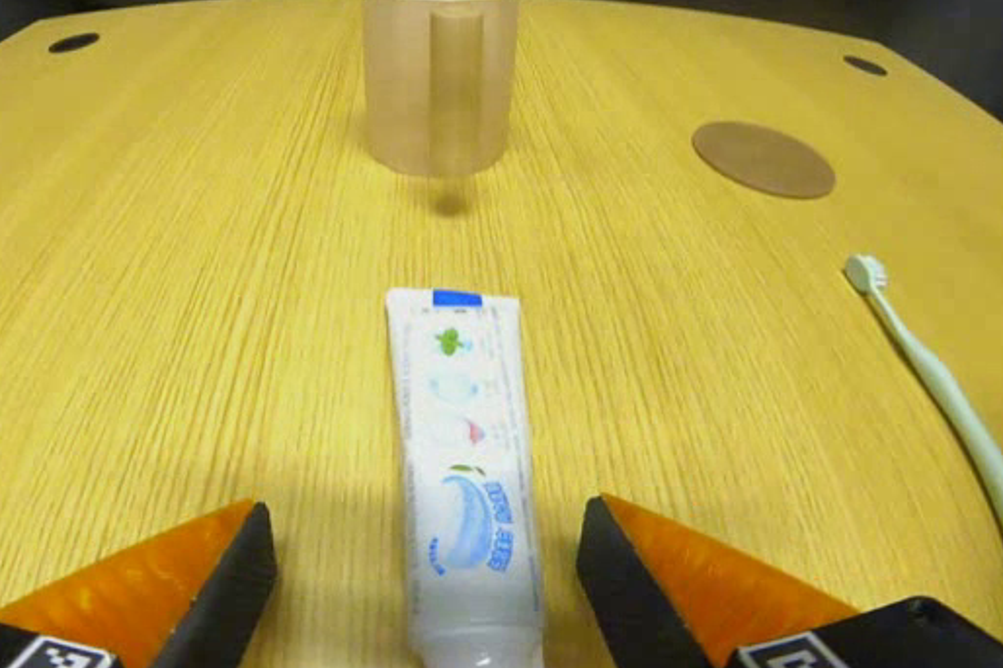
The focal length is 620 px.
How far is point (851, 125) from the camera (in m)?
0.43
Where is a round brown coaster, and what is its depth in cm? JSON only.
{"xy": [763, 161], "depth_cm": 36.6}
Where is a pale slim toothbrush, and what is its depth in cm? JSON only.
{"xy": [947, 403], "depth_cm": 19.2}
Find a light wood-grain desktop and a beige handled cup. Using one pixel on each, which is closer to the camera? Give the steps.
Light wood-grain desktop: pixel (10, 331), depth ≈ 22.3 cm
Beige handled cup: pixel (440, 71), depth ≈ 26.3 cm
Comparison: 22.3 < 26.3
Closer to the camera: light wood-grain desktop
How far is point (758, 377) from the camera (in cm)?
22.0
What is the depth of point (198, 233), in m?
0.28
